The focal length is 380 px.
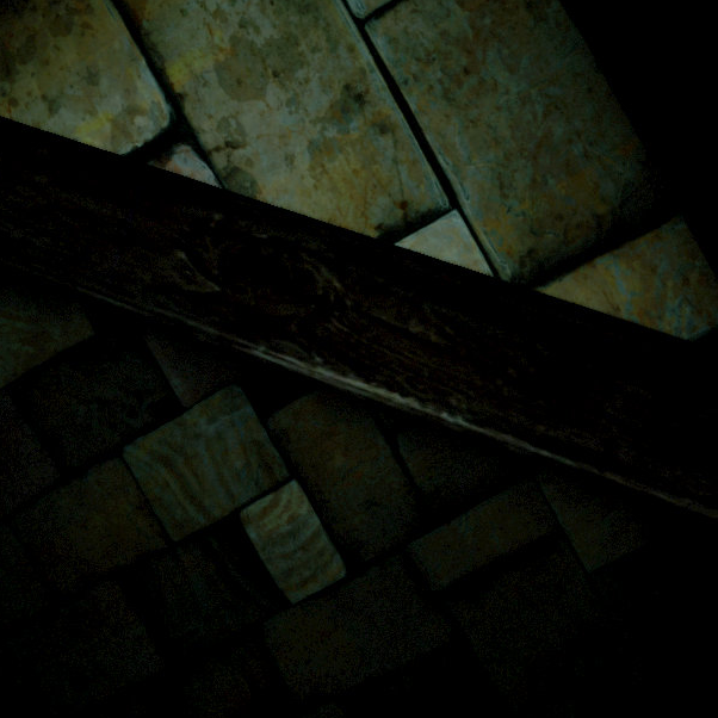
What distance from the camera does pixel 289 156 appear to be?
80 centimetres

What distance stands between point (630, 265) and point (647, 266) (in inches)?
1.3

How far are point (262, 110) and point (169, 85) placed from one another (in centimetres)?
21

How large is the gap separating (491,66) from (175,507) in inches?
67.3

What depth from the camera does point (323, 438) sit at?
147 centimetres

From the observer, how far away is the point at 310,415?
1462mm

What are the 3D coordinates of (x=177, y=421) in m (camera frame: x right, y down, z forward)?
(-0.70, 0.24, 1.49)

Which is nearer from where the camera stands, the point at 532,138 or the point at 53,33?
the point at 532,138

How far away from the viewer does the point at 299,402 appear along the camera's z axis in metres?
1.46

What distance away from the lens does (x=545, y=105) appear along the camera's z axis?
0.76m

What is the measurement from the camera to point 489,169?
0.77 meters

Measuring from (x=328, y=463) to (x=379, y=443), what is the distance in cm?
21

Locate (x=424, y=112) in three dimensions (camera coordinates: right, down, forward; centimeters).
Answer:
(13, -51, 78)

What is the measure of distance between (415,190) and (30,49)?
89 centimetres

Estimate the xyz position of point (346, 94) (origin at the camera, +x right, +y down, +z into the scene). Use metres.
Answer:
(-0.03, -0.55, 0.78)

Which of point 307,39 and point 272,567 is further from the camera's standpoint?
point 272,567

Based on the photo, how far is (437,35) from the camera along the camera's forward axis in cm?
77

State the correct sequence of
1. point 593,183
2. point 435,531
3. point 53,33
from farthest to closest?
point 435,531, point 53,33, point 593,183

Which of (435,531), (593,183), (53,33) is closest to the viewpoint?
(593,183)

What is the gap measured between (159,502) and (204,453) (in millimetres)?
269

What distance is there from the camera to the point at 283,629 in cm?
152

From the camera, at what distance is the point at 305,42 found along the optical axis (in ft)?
2.57
